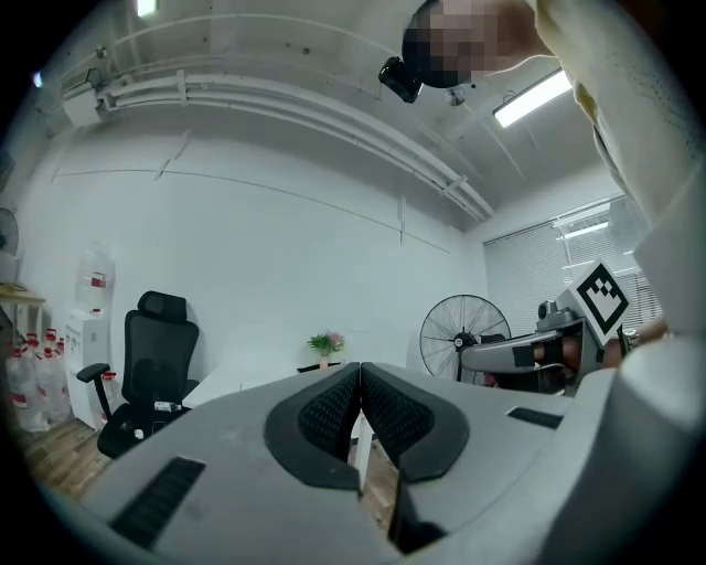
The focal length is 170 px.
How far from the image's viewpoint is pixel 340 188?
1510mm

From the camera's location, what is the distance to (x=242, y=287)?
102.1 cm

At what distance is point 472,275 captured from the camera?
2146mm

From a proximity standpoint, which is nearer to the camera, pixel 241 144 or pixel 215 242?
pixel 215 242

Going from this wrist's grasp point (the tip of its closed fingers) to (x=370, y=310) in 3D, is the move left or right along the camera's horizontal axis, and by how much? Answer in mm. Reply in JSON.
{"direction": "right", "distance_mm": 109}

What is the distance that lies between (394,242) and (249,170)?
1532 mm

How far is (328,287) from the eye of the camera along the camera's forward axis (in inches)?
51.19

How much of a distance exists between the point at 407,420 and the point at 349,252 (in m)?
1.417

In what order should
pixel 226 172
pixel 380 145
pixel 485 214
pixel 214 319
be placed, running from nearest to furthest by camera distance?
pixel 214 319
pixel 226 172
pixel 380 145
pixel 485 214

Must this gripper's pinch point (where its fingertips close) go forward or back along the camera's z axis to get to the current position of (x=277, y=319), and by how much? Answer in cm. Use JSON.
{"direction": "forward", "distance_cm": 98.6}

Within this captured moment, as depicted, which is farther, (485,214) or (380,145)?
(485,214)

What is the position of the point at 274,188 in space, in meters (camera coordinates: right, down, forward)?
(-0.701, -0.801, 1.221)

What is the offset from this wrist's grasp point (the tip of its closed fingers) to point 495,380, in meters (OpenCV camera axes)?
(0.150, 0.058, 0.029)

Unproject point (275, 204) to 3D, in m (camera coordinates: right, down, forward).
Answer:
(-0.663, -0.633, 1.206)

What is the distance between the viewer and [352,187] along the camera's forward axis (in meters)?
1.580

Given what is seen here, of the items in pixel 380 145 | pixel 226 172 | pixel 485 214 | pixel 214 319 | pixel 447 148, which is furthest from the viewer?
pixel 485 214

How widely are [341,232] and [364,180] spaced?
2.495ft

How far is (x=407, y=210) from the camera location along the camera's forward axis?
6.165 ft

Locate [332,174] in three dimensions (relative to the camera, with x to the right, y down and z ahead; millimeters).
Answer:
(-243, -1086, 1502)

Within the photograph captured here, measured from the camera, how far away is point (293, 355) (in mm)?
1098

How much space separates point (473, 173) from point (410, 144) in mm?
1453

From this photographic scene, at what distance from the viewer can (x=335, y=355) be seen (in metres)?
1.230

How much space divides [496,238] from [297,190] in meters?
2.566

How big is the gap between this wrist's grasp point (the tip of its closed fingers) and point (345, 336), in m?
1.246

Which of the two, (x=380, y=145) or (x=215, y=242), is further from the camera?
(x=380, y=145)

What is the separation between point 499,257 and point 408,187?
156.8cm

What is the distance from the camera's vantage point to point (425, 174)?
1546 millimetres
